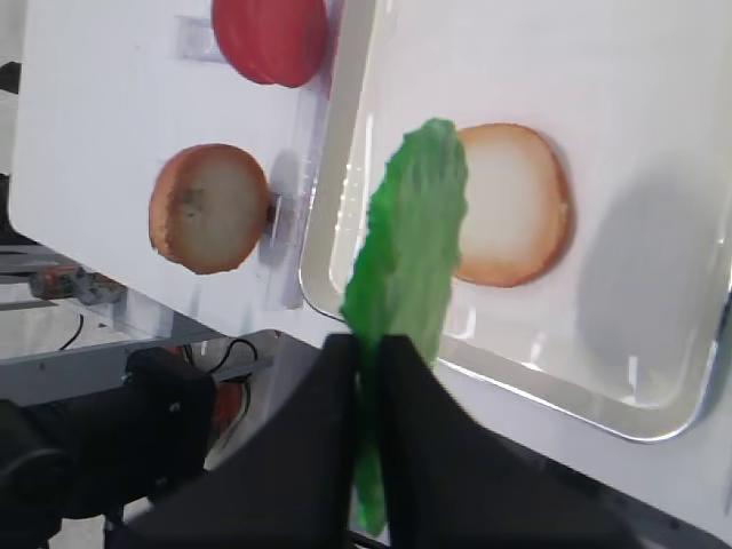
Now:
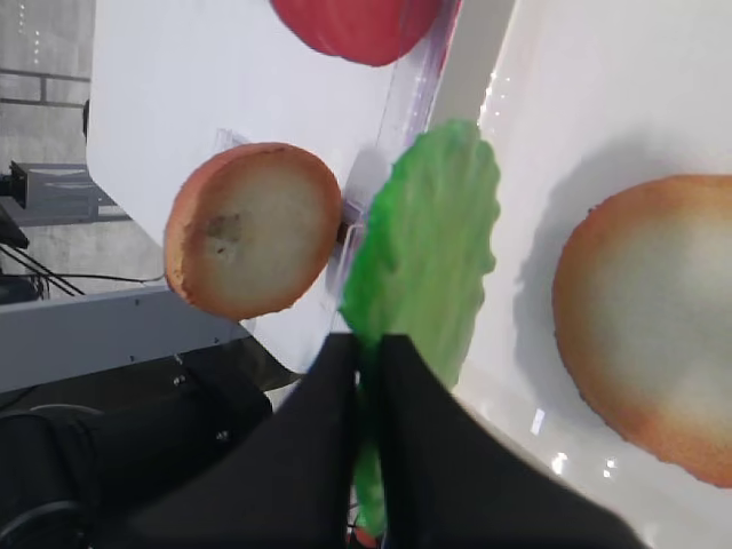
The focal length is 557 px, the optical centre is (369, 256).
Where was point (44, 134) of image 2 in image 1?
out of view
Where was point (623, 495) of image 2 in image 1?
[470, 326]
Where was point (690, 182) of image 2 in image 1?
[472, 128]
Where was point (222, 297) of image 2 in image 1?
[191, 252]
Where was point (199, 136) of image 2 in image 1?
[136, 170]
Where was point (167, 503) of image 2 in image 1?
on the gripper
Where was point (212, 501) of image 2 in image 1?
on the gripper
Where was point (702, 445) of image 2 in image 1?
[500, 266]
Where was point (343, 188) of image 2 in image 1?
[268, 180]
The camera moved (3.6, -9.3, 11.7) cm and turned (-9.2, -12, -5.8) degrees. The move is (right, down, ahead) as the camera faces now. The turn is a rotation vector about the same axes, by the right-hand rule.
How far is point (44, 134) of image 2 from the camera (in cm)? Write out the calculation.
Same point in image 1: out of view, so can't triangulate
Depth ≈ 288.0 cm
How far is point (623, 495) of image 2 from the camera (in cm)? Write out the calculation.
Same point in image 1: (470, 326)
Lens distortion: small
Corrected for the turn = (470, 326) rotated by (9.2, 12, 5.8) degrees = (592, 254)
Disparity in y = 254 − 495 = -241 px
Pixels from centre = 254 − 256 = -2 px
Depth = (focal length × move down − pixels from centre × move ahead) / disparity = (557 × (-9.3) − (-2) × 11.7) / (-241) = (-5180.1 − (-23.4)) / (-241) = -5156.7 / (-241) = 21.4 cm
